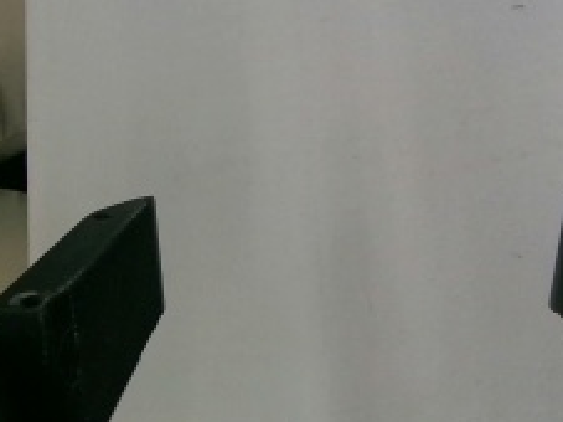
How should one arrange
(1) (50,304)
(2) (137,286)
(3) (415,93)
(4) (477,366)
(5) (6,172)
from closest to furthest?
1. (1) (50,304)
2. (2) (137,286)
3. (4) (477,366)
4. (3) (415,93)
5. (5) (6,172)

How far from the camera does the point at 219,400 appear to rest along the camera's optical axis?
0.209 m

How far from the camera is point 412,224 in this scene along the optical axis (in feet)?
0.702

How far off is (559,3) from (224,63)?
0.149m

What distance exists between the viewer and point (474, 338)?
0.668 ft

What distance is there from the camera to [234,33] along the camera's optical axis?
9.39 inches

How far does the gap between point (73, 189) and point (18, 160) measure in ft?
0.909

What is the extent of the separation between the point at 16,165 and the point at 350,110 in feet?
1.151

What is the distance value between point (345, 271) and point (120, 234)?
13.7 centimetres

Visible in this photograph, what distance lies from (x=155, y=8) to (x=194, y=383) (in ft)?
0.537

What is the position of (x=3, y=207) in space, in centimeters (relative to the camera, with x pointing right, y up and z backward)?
(-20.4, 0.3, -40.6)

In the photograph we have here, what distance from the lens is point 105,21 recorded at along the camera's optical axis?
0.808ft

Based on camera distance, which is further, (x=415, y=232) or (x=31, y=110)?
(x=31, y=110)

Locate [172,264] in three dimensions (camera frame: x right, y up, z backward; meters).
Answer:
(-0.044, -0.022, -0.221)

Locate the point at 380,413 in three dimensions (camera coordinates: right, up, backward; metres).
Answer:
(0.038, -0.076, -0.202)

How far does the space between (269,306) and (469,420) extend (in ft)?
0.285

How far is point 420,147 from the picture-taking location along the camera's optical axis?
22.0cm

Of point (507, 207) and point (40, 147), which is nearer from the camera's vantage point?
point (507, 207)

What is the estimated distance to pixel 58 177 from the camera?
0.233 m

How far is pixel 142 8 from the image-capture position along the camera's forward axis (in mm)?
246

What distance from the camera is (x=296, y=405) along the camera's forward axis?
0.676 feet

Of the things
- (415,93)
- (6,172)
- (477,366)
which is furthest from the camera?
(6,172)
